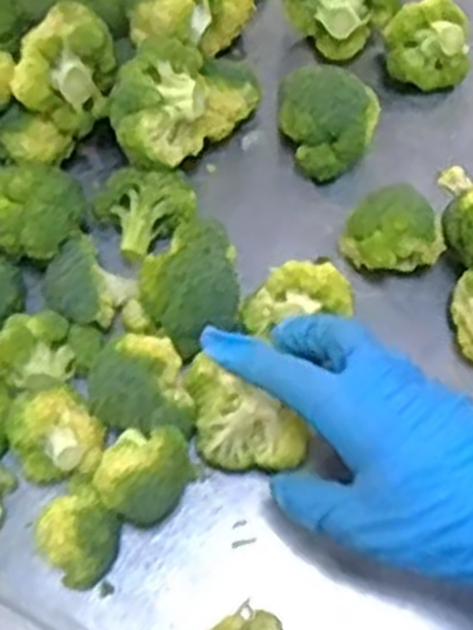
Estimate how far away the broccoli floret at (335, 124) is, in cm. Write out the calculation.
Edge pixels: (328, 65), (328, 182)
Actual size: about 6.5 cm
Size in the image = 182 - 65 = 117 px
Focal length: about 1010 px
Distance = focal length * actual size / size in the image = 1010 * 6.5 / 117 = 56.1 cm
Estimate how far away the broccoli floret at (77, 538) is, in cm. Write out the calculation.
Edge pixels: (46, 505), (109, 569)
Actual size: about 4.3 cm
Size in the image = sqrt((109 - 46)^2 + (569 - 505)^2) = 90 px
Distance = focal length * actual size / size in the image = 1010 * 4.3 / 90 = 48.3 cm
